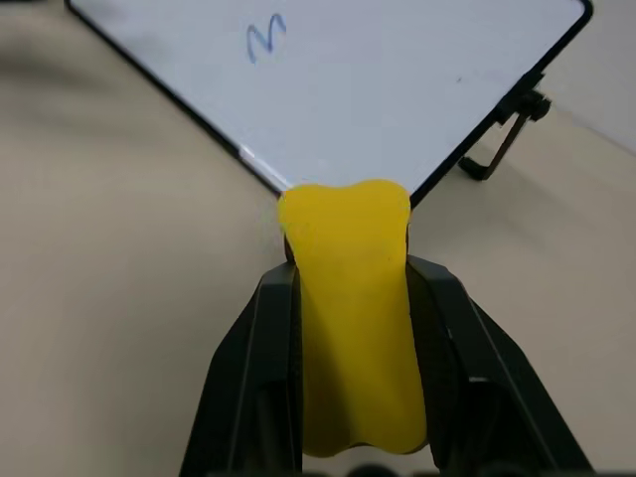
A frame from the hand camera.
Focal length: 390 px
(1) What distance separates pixel column 420, row 97 from the camera?
a. 21.3 centimetres
b. 12.2 centimetres
Solution: a.
(2) How far is pixel column 370, row 72 from where the picture was taken?
a. 14.1 centimetres
b. 22.2 centimetres
c. 9.0 centimetres
Solution: b.
(3) Between pixel column 392, row 307 and pixel column 393, row 26, which is further from where the shot was taken?
a. pixel column 392, row 307
b. pixel column 393, row 26
Solution: b.
(4) Camera-to-pixel column 457, row 360 range?
a. 30.9 centimetres
b. 6.5 centimetres
c. 18.3 centimetres
d. 10.9 centimetres
Solution: b.
